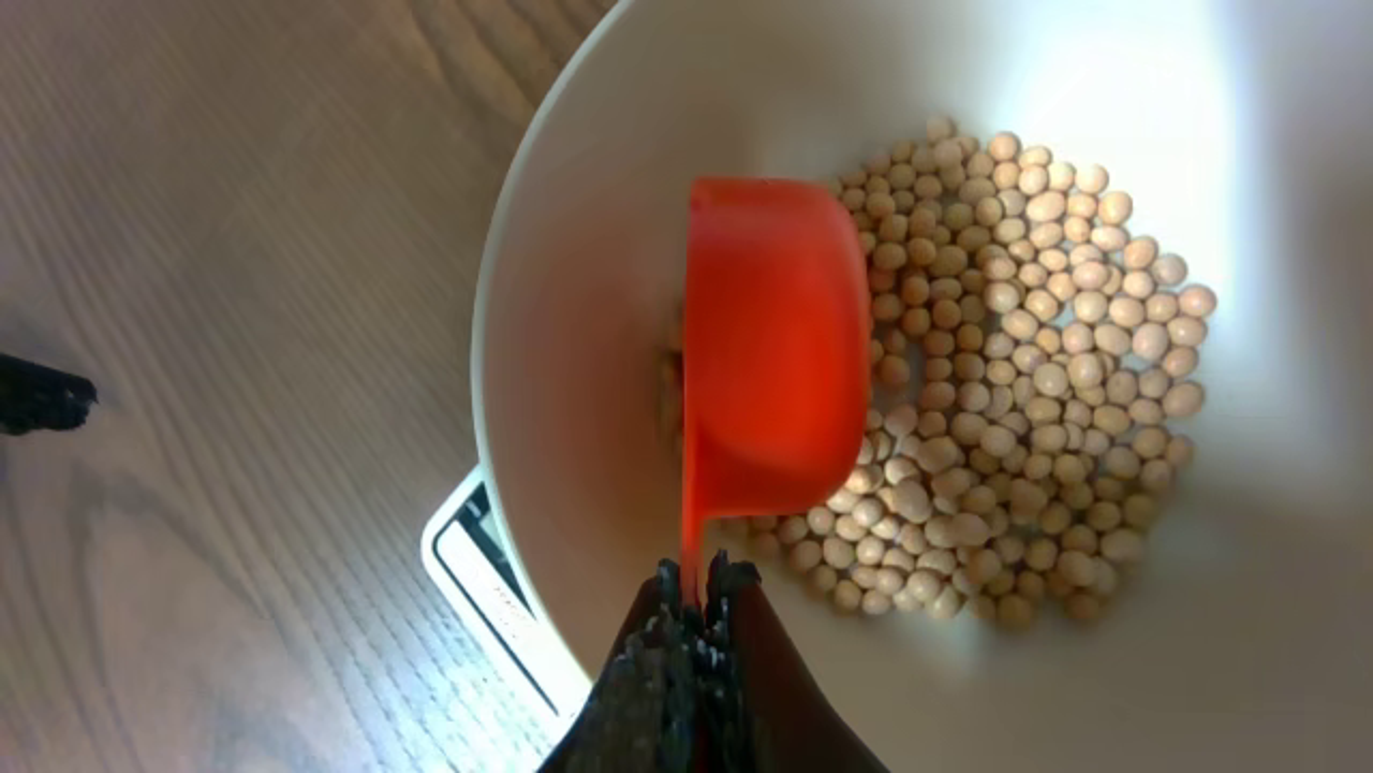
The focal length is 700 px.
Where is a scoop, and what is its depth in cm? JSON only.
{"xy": [775, 303], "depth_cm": 9.6}
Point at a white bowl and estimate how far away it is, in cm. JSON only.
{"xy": [1198, 93], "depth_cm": 13.2}
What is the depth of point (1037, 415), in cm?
15.0
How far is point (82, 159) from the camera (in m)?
0.303
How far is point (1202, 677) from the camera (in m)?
0.120
